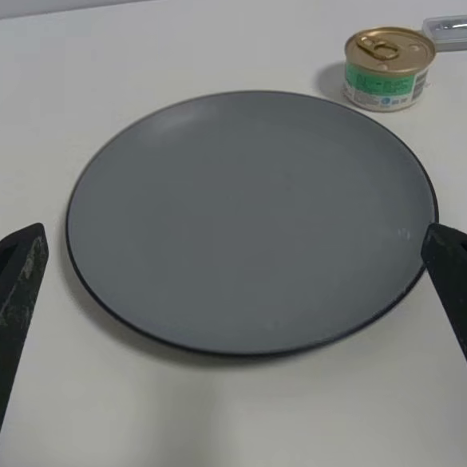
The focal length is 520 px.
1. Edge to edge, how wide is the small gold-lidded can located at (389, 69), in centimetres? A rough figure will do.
Around 6 cm across.
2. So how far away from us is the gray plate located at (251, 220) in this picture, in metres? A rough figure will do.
The gray plate located at (251, 220) sits about 0.33 m away.
